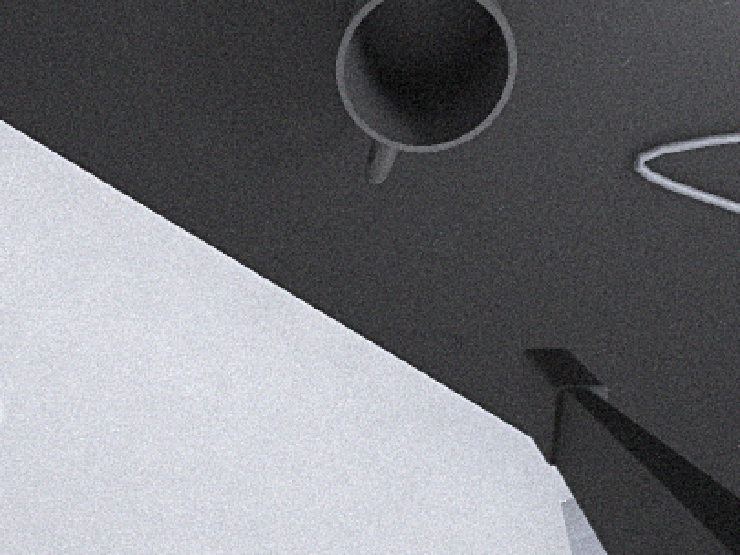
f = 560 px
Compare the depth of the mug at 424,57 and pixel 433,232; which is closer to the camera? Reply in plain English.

Out of the mug at 424,57 and pixel 433,232, closest to the camera is the mug at 424,57.

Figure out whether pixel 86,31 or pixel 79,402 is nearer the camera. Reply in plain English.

Of the two, pixel 79,402 and pixel 86,31, the one nearest the camera is pixel 86,31.

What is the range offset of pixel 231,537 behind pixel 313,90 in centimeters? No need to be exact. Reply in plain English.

Compared with pixel 313,90, pixel 231,537 is farther from the lens by 190 centimetres.

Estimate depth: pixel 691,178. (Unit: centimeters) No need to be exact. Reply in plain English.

The range from the camera to pixel 691,178 is 34 centimetres.

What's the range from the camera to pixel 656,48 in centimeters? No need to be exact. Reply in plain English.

The z-distance from the camera to pixel 656,48 is 29 centimetres.

